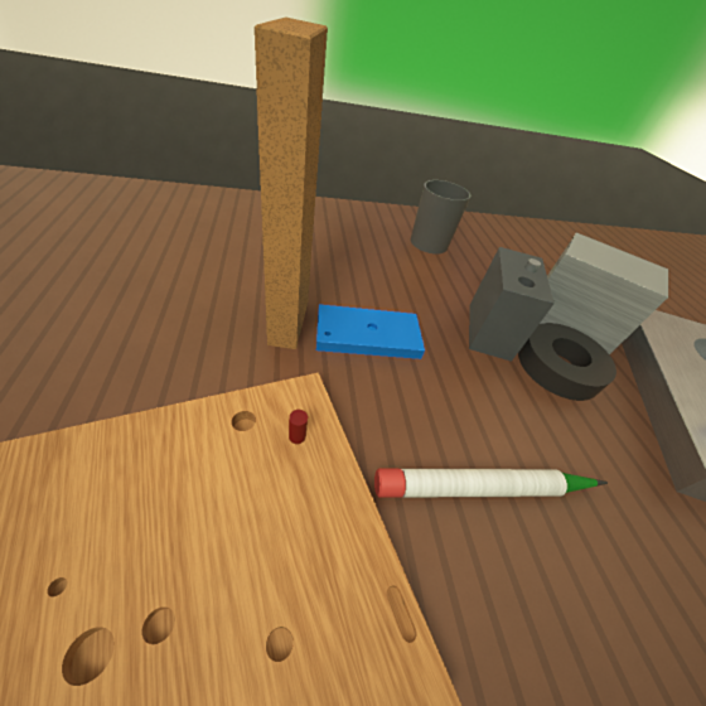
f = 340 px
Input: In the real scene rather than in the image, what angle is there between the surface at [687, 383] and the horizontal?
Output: 0 degrees
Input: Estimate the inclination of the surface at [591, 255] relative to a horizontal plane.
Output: 0 degrees
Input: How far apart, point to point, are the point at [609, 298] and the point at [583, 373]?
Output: 0.070 m
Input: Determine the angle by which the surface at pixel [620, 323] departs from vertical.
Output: 0 degrees
